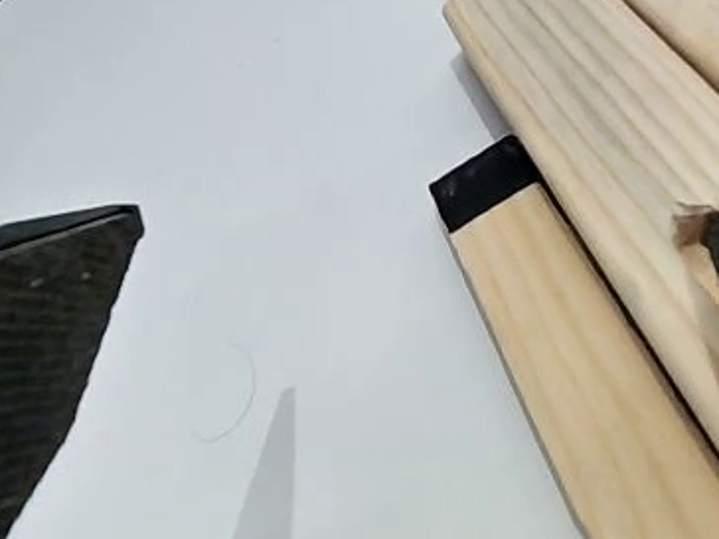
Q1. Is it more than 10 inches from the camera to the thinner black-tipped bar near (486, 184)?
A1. No.

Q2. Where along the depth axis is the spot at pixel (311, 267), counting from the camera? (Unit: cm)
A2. 19.4 centimetres from the camera.

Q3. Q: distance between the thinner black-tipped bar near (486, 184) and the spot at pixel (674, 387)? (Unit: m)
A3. Around 0.071 metres.

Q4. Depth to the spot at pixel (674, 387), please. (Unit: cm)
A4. It's roughly 10.9 centimetres from the lens.

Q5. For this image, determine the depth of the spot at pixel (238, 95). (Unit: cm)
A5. Approximately 26.2 centimetres.

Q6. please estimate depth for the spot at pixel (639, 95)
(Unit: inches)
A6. 5.1 inches from the camera.

